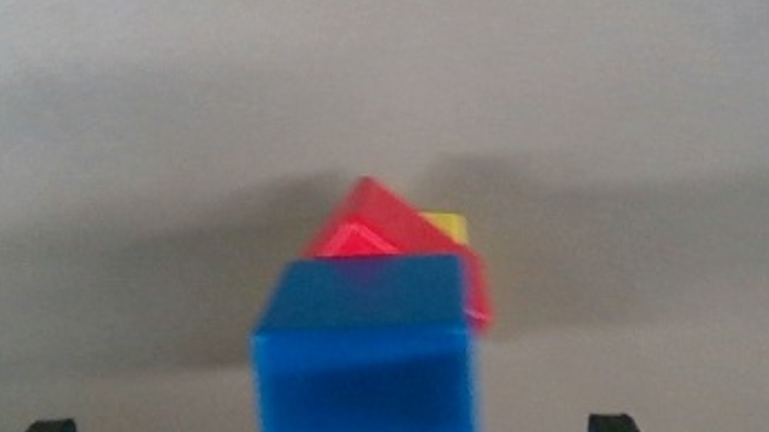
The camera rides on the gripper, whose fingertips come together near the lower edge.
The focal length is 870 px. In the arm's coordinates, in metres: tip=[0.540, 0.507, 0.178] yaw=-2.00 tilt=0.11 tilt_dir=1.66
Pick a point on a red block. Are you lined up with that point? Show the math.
Red block: at (391, 234)
Where the gripper would land: (344, 395)
Gap right in the picture ≈ 0.004 m
Gap up in the picture ≈ 0.013 m
Picture right, in the arm's axes = (cos(yaw), sin(yaw)) = (cos(-2.00), sin(-2.00)) = (-0.416, -0.909)
Picture up, in the arm's axes = (-sin(yaw), cos(yaw)) = (0.909, -0.416)
Move = gap right × picture right + gap up × picture up = 0.004 × (-0.416, -0.909) + 0.013 × (0.909, -0.416) = (0.010, -0.009) m
Target = tip + move = (0.540, 0.507) + (0.010, -0.009) = (0.550, 0.498) m
Distance to move = √(0.010² + (-0.009)²) = 0.013 m
Lined up (within 0.02 m)? 0.013 < 0.02, so yes
